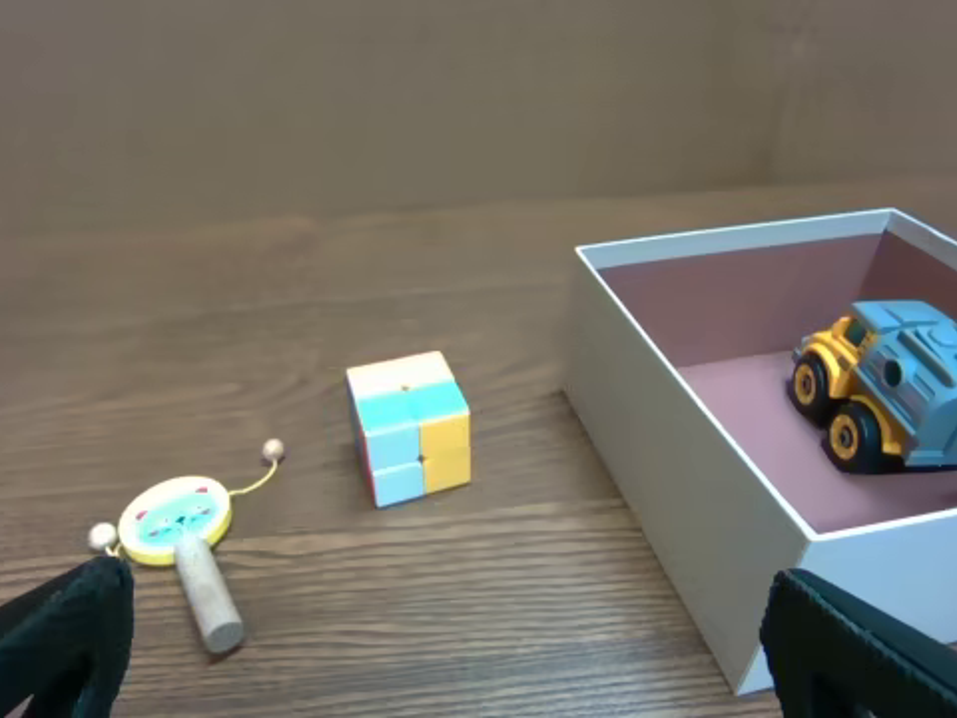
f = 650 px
For alignment with the truck at 910,387, the direction of travel is right.
Along where the gripper points, the separation between its tips and the truck at 910,387 is 184 millimeters.
